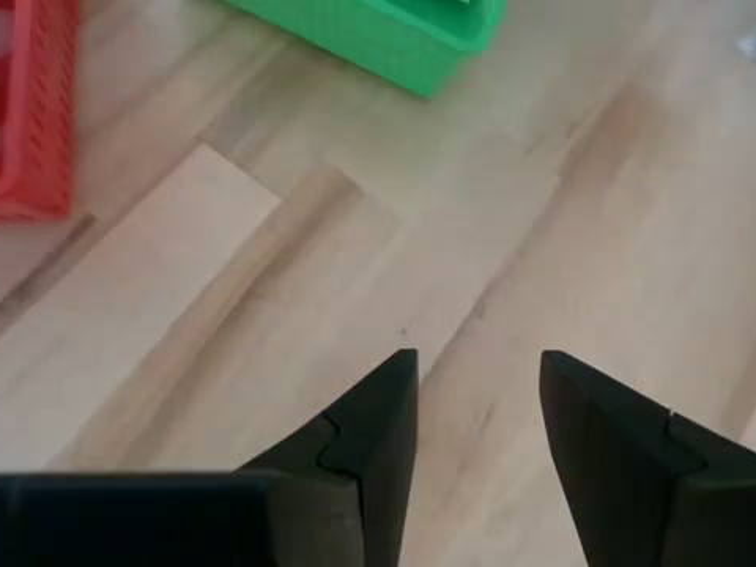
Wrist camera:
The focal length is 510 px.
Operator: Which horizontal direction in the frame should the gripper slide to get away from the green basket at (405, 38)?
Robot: right
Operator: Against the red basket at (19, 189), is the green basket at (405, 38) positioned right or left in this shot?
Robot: right
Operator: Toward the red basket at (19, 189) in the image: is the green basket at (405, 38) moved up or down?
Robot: down
